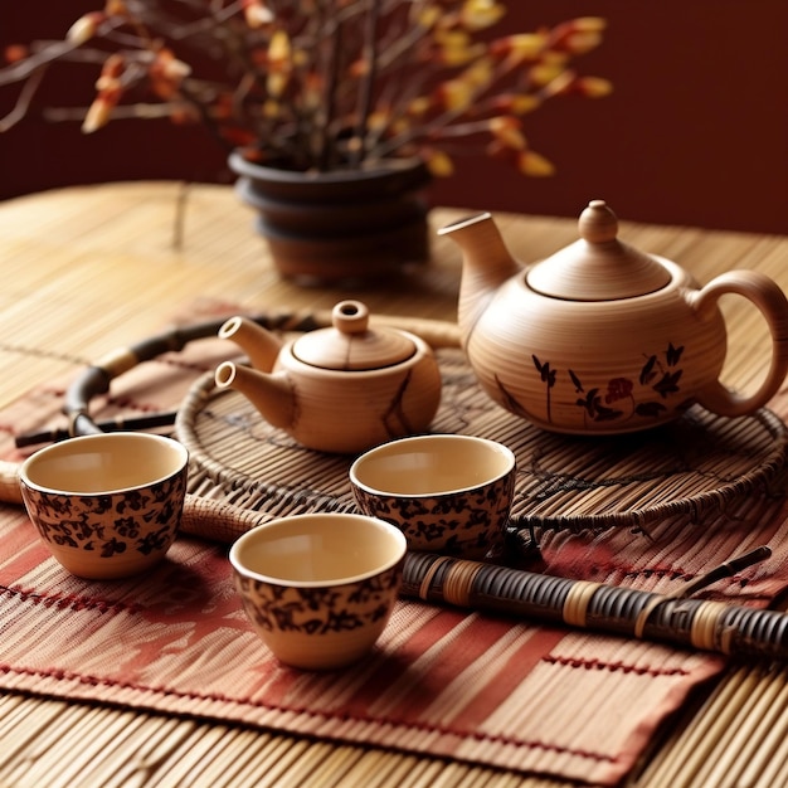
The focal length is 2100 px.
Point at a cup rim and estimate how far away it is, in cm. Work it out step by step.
Position in the image: (326, 582)
Opposite edges: (228, 557), (407, 544)
Size in pixels = sqrt((407 - 228)**2 + (557 - 544)**2) = 179 px
Real size ~ 7.0 cm
Depth = focal length * real size / size in pixels = 2100 * 7.0 / 179 = 82.1 cm
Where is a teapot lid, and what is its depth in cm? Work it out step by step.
Position in the image: (598, 263)
Opposite edges: (529, 270), (660, 262)
Size in pixels = sqrt((660 - 529)**2 + (270 - 262)**2) = 131 px
Real size ~ 6.2 cm
Depth = focal length * real size / size in pixels = 2100 * 6.2 / 131 = 99.4 cm
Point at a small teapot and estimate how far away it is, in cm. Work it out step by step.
Position in the image: (335, 379)
Opposite edges: (219, 366), (438, 394)
Size in pixels = sqrt((438 - 219)**2 + (394 - 366)**2) = 221 px
Real size ~ 10.6 cm
Depth = focal length * real size / size in pixels = 2100 * 10.6 / 221 = 100.7 cm
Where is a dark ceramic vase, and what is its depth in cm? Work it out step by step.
Position in the image: (340, 218)
Opposite edges: (239, 195), (426, 228)
Size in pixels = sqrt((426 - 239)**2 + (228 - 195)**2) = 190 px
Real size ~ 11.9 cm
Depth = focal length * real size / size in pixels = 2100 * 11.9 / 190 = 131.5 cm
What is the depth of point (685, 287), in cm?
99.5
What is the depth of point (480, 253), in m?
1.035
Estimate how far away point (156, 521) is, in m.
0.895
